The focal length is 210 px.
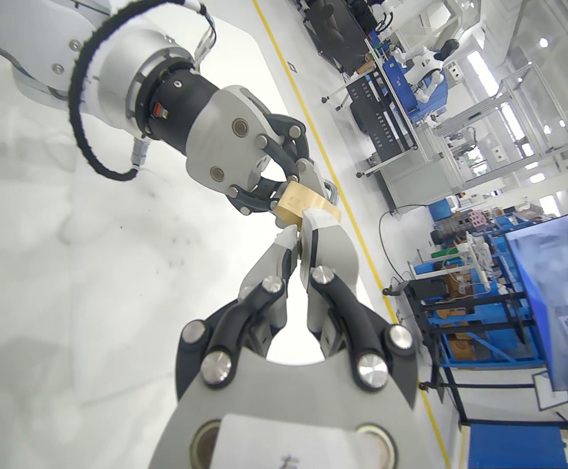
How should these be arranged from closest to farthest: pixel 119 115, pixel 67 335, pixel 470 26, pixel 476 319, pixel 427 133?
pixel 119 115
pixel 67 335
pixel 476 319
pixel 427 133
pixel 470 26

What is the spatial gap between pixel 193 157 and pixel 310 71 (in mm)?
3443

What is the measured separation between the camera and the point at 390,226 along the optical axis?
2.946 m

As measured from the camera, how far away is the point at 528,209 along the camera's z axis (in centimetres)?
347.0

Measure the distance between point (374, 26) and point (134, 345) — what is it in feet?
15.588

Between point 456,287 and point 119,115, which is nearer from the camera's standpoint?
point 119,115

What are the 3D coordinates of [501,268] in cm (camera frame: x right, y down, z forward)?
(226.7, 46.3, 220.3)

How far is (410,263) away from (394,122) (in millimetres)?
1903

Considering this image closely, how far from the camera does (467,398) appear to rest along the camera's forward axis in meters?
2.332

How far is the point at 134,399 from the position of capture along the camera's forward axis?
0.194 meters

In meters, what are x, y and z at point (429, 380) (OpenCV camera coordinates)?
(1.425, 1.592, 2.102)

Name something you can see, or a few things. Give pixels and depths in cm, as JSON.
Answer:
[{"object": "padlock", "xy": [303, 200], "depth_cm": 14.7}]

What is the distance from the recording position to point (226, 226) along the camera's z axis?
1.100 ft

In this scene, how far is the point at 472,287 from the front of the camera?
222.2cm

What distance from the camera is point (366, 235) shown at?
233.7cm

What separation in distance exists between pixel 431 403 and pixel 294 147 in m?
3.001

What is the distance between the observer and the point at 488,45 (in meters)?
4.263

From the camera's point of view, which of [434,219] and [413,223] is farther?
[434,219]
